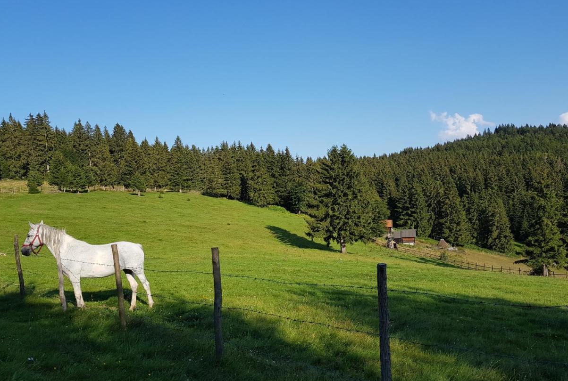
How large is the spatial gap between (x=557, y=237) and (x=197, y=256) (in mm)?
43001

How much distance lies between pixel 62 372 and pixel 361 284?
16005 mm

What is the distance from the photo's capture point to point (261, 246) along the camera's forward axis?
45475 mm

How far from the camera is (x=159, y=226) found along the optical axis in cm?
5071

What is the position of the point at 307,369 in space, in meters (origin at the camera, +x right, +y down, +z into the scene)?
(0.44, 3.33, 5.93)

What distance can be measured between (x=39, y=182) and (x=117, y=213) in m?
31.9

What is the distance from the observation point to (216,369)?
5.61m

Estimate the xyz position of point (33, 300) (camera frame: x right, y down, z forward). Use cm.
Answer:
(-803, 356, 1043)

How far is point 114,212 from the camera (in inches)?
2302

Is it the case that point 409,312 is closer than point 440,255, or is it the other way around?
point 409,312

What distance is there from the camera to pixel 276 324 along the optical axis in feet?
28.7

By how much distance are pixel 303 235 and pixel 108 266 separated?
53371mm

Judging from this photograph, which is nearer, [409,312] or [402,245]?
[409,312]

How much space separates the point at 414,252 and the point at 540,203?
23.3 meters

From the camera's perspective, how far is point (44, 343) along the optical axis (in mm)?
6531

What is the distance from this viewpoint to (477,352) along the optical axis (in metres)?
7.49

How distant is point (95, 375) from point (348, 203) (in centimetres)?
4049

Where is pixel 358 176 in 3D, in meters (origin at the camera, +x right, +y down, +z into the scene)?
(10.84, -2.00, 46.91)

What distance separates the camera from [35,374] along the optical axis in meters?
4.80

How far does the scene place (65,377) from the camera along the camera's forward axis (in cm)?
492

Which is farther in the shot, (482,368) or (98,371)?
(482,368)

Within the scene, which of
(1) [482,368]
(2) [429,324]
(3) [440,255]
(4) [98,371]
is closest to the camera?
(4) [98,371]

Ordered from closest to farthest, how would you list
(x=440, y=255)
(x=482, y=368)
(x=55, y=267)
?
(x=482, y=368) < (x=55, y=267) < (x=440, y=255)
